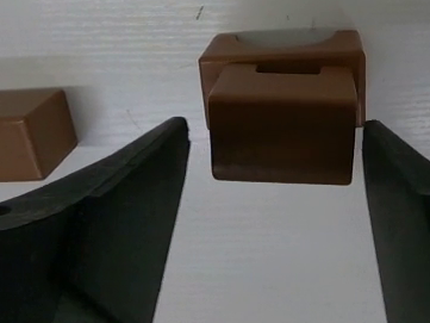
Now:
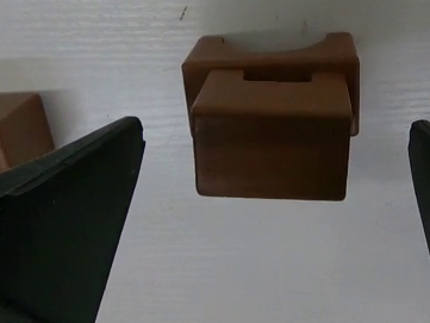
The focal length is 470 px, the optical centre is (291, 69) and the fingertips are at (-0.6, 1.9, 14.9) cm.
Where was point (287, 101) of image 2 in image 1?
[297, 89]
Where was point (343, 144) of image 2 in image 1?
[349, 132]
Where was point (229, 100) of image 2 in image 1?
[243, 90]
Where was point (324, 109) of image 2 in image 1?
[331, 97]
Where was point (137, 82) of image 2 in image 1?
[156, 78]
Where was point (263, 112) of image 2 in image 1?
[275, 99]
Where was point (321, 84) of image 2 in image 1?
[328, 76]
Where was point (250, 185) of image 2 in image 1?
[262, 169]
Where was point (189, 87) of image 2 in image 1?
[205, 81]
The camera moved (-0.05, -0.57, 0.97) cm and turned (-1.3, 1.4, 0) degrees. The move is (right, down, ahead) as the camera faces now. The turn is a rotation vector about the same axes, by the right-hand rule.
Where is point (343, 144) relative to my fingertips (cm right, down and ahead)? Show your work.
Same point in image 1: (349, 132)
Lens distortion: small
Without the rotation = (349, 132) rotated by (1.3, -1.4, 0) degrees = (337, 121)
Shift in y = 121 − 144 = -23 px
Pixels from centre = 121 − 69 = 52 px
Depth = (focal length × move down − pixels from centre × move ahead) / shift = (470 × (-0.57) − 52 × 0.97) / (-23) = (-267.9 − 50.44) / (-23) = -318.34 / (-23) = 13.8 cm
Right of the camera = (x − centre x) × depth / focal length = (343 − 291) × 13.8 / 470 = 1.5 cm
Down from the camera = (y − centre y) × depth / focal length = (144 − 69) × 13.8 / 470 = 2.2 cm
From the fingertips = (right, down, depth) − fingertips = (1.5, 2.2, 13.8) − (-0.6, 1.9, 14.9) = (2.1, 0.3, -1.1) cm
Between the fingers? maybe
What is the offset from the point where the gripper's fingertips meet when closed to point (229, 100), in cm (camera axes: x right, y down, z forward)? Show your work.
Same point in image 1: (243, 90)
Lens distortion: small
Without the rotation = (243, 90) rotated by (1.3, -1.4, 0) degrees = (231, 79)
Shift in y = 79 − 100 = -21 px
Pixels from centre = 79 − 69 = 10 px
Depth = (focal length × move down − pixels from centre × move ahead) / shift = (470 × (-0.57) − 10 × 0.97) / (-21) = (-267.9 − 9.7) / (-21) = -277.6 / (-21) = 13.2 cm
Right of the camera = (x − centre x) × depth / focal length = (229 − 291) × 13.2 / 470 = -1.7 cm
Down from the camera = (y − centre y) × depth / focal length = (100 − 69) × 13.2 / 470 = 0.9 cm
From the fingertips = (right, down, depth) − fingertips = (-1.7, 0.9, 13.2) − (-0.6, 1.9, 14.9) = (-1.1, -1.0, -1.7) cm
Between the fingers? no
